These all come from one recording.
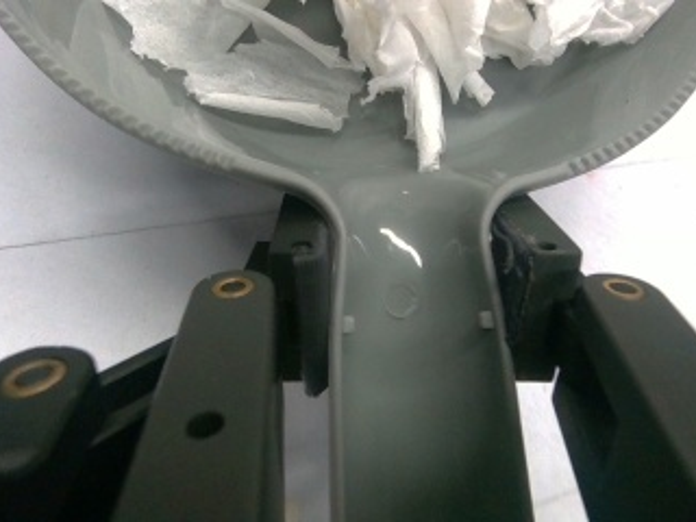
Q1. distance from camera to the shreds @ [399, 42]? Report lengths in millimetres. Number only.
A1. 106

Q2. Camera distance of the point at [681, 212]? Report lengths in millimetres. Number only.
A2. 152

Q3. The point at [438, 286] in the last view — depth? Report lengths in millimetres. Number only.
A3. 86

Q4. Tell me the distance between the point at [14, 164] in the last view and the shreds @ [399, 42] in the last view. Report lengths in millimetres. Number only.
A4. 99

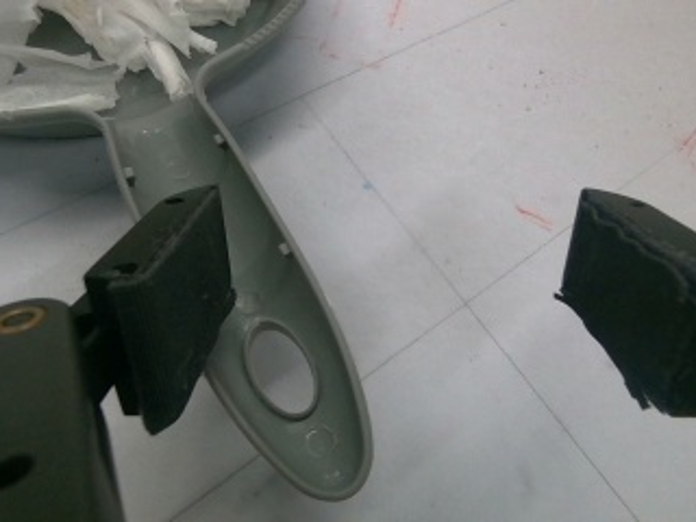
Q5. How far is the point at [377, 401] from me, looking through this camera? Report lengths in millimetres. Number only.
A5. 124

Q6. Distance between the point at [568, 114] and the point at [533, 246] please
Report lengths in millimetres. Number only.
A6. 61

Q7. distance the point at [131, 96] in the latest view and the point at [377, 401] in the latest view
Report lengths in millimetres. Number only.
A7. 115

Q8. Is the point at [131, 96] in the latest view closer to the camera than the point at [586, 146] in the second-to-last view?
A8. No

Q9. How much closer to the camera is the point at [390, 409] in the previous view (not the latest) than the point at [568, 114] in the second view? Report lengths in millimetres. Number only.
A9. 95

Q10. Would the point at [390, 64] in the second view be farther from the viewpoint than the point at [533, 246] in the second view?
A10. Yes

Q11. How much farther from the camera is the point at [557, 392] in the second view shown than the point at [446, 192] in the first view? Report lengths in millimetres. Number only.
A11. 35

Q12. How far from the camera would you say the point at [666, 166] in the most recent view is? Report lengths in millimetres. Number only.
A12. 166

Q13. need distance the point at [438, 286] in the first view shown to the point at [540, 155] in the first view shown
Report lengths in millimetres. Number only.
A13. 40

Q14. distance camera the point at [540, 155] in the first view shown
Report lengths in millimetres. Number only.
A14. 100

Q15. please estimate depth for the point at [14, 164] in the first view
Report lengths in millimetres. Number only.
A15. 119

